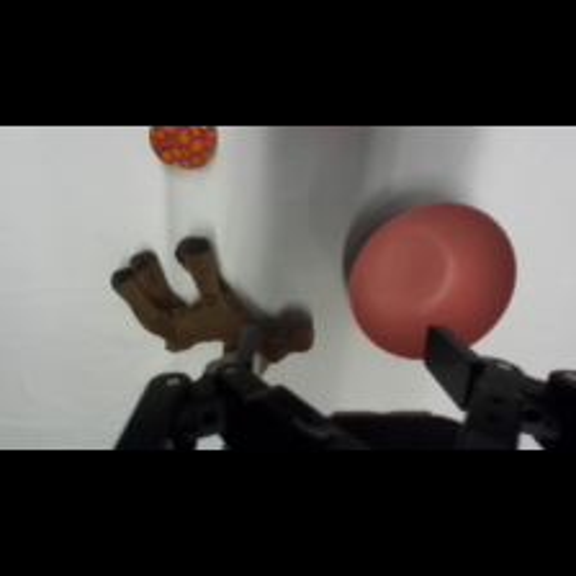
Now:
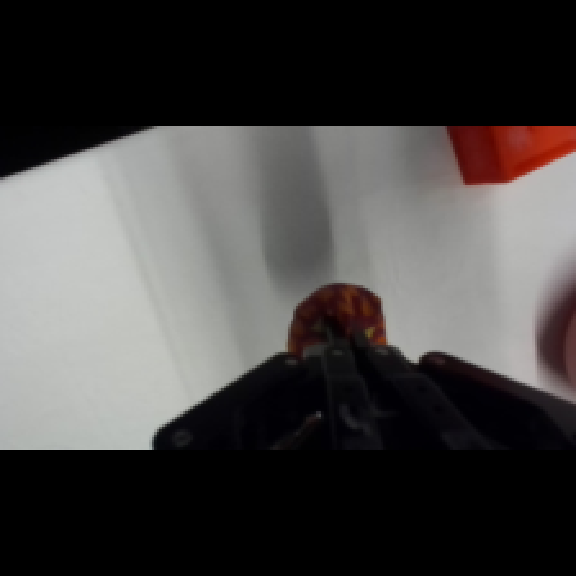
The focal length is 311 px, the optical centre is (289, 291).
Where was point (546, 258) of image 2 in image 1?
[362, 194]
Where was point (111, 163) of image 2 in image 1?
out of view
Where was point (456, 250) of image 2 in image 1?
[299, 165]
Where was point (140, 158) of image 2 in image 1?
out of view
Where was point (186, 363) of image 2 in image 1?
[67, 194]
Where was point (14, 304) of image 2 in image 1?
out of view
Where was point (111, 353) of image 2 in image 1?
[3, 164]
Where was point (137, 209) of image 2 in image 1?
out of view
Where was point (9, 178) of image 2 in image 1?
out of view
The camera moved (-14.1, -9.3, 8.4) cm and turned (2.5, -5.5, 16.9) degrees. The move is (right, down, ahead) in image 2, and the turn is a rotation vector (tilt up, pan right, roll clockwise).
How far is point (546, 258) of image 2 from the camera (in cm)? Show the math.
In image 1: (362, 194)
Lens distortion: small
Corrected for the turn = (362, 194) rotated by (-2.5, 5.5, -16.9) degrees = (363, 185)
Shift in x = 363 - 546 = -183 px
Pixels from centre = 363 - 289 = 74 px
Depth = (focal length * move right - pixels from centre * move ahead) / shift = (311 * (-14.1) - 74 * 8.4) / (-183) = (-4385.1 - 621.6) / (-183) = -5006.7 / (-183) = 27.4 cm
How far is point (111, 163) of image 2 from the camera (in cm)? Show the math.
In image 1: out of view, so can't triangulate
Estimated depth: about 25.7 cm
